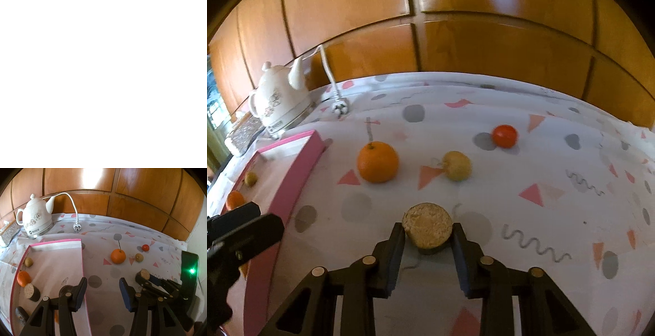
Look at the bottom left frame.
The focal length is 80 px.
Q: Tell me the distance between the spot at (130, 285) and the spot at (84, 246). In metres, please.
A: roughly 0.169 m
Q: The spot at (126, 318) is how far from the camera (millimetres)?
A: roughly 121 mm
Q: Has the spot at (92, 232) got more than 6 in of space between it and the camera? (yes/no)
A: yes
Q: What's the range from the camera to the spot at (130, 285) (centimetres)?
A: roughly 17.6 cm
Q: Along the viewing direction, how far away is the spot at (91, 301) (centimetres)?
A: roughly 13.9 cm
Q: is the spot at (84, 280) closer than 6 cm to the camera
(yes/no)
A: no
